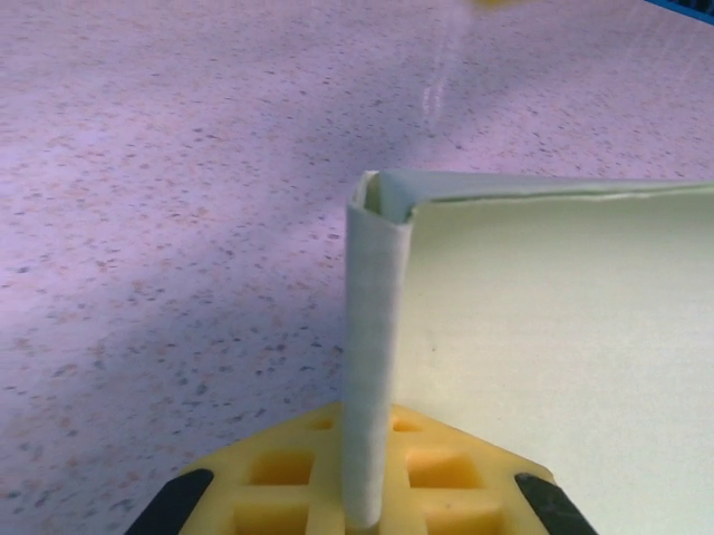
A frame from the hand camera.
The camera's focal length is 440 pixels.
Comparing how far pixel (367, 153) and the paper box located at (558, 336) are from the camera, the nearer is the paper box located at (558, 336).
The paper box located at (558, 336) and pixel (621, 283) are 18 millimeters apart.
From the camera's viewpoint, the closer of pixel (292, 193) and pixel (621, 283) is pixel (621, 283).
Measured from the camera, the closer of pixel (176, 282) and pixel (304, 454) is pixel (304, 454).
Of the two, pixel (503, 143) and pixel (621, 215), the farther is pixel (503, 143).
